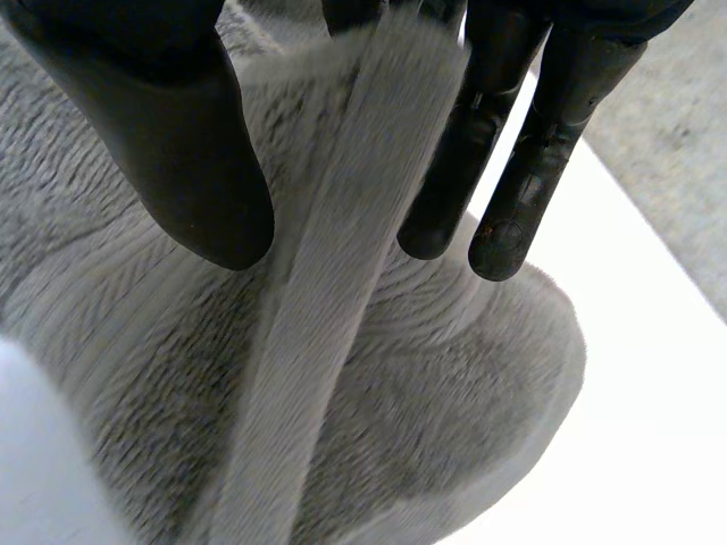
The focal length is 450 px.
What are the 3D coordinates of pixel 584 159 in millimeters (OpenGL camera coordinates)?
(239, 116, -472)

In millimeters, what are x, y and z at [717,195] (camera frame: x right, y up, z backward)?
(358, 73, -443)

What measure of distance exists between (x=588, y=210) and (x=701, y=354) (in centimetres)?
16.0

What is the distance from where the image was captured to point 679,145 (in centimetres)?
45.5

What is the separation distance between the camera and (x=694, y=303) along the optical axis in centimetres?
43.6

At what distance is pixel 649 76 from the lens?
0.458 m

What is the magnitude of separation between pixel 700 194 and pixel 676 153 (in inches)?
1.90

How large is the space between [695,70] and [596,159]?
0.373 ft

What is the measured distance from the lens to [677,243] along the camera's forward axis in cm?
47.6

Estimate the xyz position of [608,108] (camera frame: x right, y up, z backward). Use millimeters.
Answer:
(275, 177, -490)

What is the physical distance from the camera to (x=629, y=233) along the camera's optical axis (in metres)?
0.442

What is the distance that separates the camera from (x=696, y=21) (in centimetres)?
42.3

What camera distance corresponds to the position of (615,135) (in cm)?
49.2

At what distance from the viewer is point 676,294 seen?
0.426 m

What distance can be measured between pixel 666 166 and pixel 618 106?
0.082 meters

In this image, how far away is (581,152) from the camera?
475mm
